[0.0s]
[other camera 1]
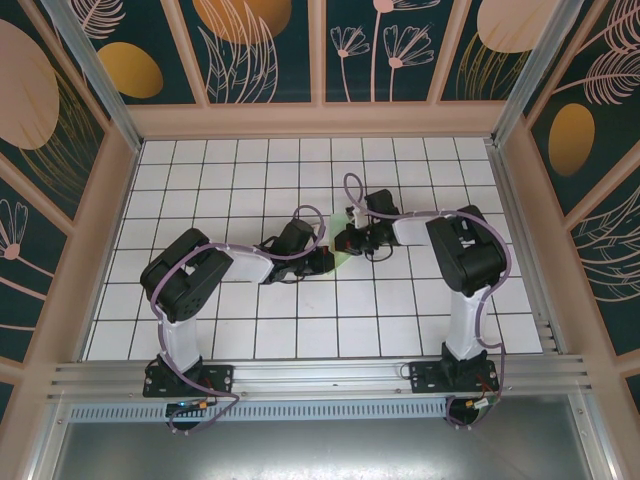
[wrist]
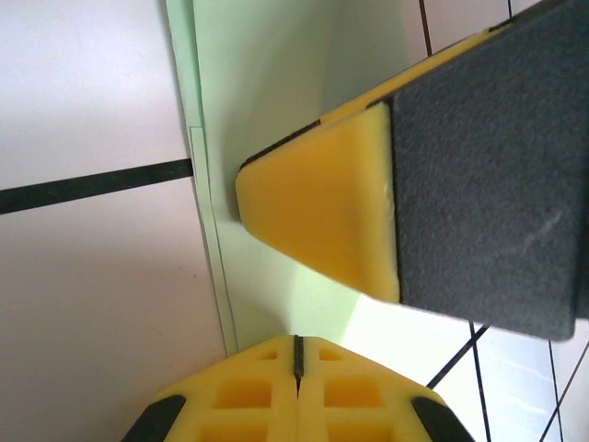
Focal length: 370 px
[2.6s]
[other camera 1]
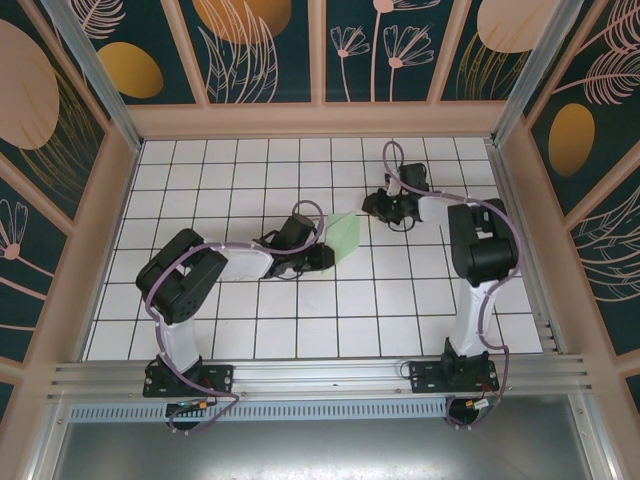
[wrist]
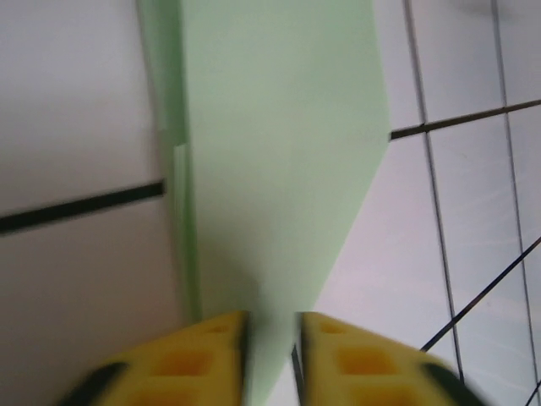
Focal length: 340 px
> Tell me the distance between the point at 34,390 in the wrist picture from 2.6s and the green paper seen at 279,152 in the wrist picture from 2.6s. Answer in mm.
86 millimetres.
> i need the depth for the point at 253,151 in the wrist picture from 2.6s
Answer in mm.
102 millimetres.
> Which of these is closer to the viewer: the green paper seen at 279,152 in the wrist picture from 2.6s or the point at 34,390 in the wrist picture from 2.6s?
The point at 34,390 in the wrist picture from 2.6s.
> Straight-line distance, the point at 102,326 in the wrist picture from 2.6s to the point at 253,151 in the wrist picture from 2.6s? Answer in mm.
61 millimetres.
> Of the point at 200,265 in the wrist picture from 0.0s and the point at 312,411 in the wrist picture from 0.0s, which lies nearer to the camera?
The point at 312,411 in the wrist picture from 0.0s.
